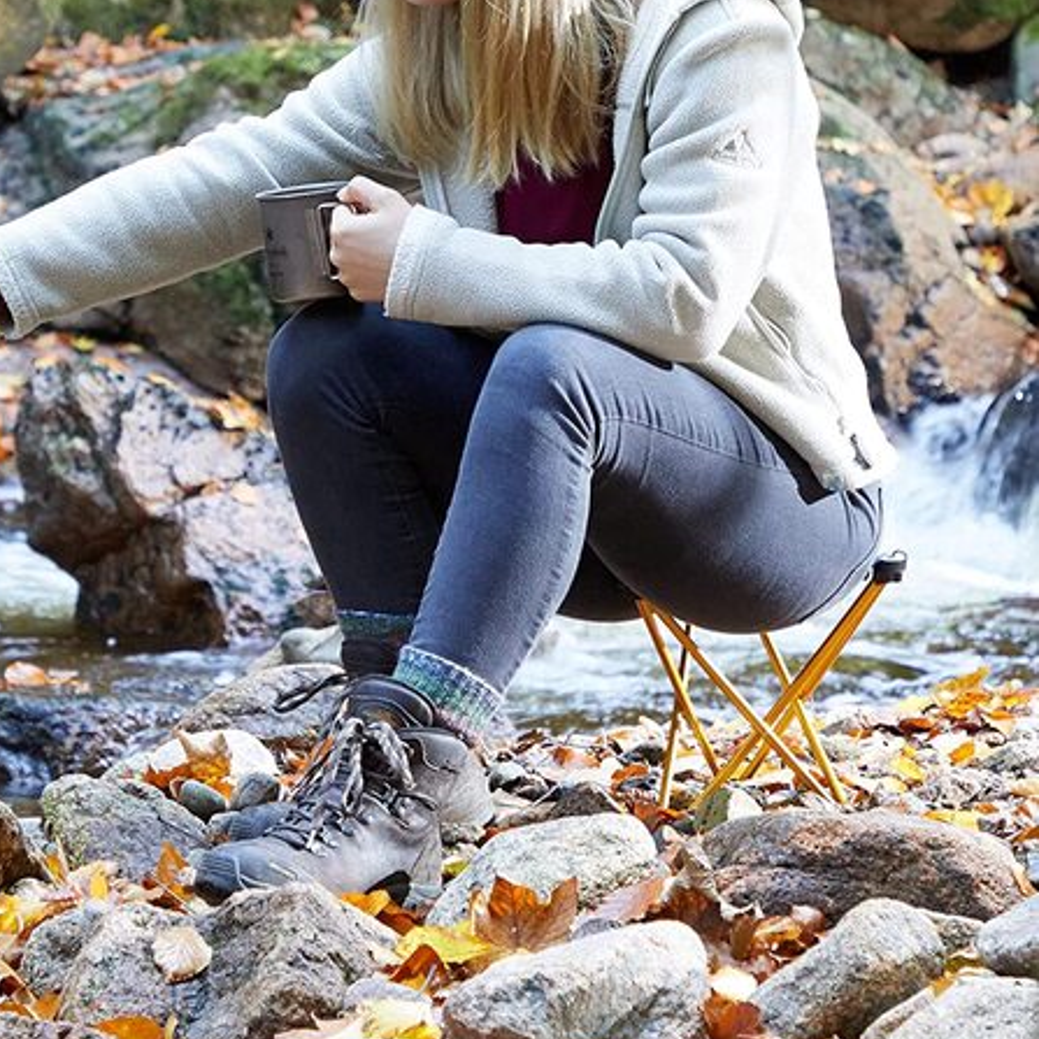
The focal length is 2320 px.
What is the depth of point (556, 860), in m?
2.834
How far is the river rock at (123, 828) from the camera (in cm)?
351.0
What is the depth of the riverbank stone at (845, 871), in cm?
272.5
